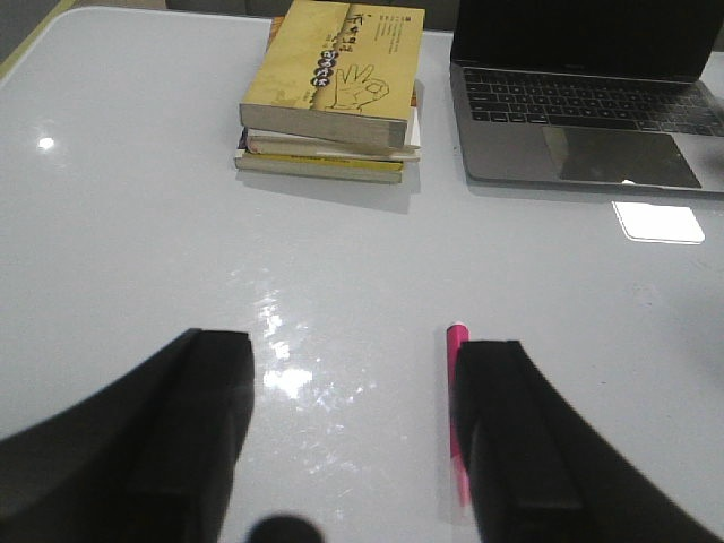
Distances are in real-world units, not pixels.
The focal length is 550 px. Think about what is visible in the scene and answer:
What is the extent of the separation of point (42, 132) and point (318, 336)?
345mm

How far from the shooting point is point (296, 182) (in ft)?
1.65

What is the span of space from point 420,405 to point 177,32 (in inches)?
21.38

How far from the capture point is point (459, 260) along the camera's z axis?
451 millimetres

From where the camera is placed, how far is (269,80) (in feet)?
1.64

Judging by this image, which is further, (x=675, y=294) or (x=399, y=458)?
(x=675, y=294)

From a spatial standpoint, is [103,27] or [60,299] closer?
[60,299]

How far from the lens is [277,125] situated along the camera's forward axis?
1.585 ft

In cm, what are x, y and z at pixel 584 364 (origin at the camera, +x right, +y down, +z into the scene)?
(15.5, 8.3, 39.2)

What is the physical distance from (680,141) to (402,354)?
0.39 metres

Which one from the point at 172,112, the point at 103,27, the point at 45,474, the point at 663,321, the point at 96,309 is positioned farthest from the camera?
the point at 103,27

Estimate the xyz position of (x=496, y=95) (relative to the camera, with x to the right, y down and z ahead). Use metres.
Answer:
(0.145, -0.164, 0.608)

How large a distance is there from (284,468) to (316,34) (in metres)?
0.42

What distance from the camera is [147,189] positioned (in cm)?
48.4

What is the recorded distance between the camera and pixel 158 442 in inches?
3.29

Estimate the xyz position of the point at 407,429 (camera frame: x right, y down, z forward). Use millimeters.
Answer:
(28, 115, 351)

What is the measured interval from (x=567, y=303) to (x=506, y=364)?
0.35 metres

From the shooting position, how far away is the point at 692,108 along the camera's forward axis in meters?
0.62

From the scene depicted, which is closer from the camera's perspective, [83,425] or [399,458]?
[83,425]

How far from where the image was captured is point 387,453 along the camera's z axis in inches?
13.39

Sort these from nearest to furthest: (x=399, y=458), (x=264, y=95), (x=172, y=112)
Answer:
(x=399, y=458) < (x=264, y=95) < (x=172, y=112)

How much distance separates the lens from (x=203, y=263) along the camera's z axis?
0.43m

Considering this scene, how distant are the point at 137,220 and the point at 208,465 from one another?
16.33 inches
